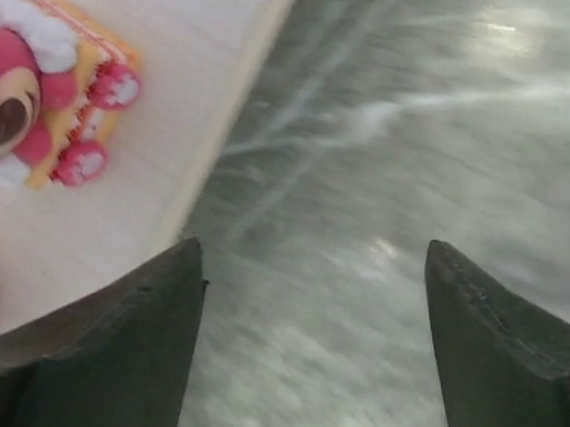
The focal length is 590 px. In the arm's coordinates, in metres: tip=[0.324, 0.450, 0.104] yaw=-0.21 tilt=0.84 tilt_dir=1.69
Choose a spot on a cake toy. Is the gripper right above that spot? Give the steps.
Cake toy: pixel (20, 92)
Spot straight below the gripper: (397, 211)
Error right in the picture ~ -0.072 m
Error up in the picture ~ 0.042 m
Picture right, in the arm's axes = (cos(yaw), sin(yaw)) = (cos(-0.21), sin(-0.21)) = (0.978, -0.208)
Picture up, in the arm's axes = (-sin(yaw), cos(yaw)) = (0.208, 0.978)
Move = error right * picture right + error up * picture up = -0.072 * (0.978, -0.208) + 0.042 * (0.208, 0.978) = (-0.062, 0.056) m
Target = tip + move = (0.324, 0.450) + (-0.062, 0.056) = (0.262, 0.506) m
Length of the move = sqrt((-0.062)**2 + 0.056**2) = 0.084 m
Lined up (within 0.02 m)? 0.084 >= 0.02, so no
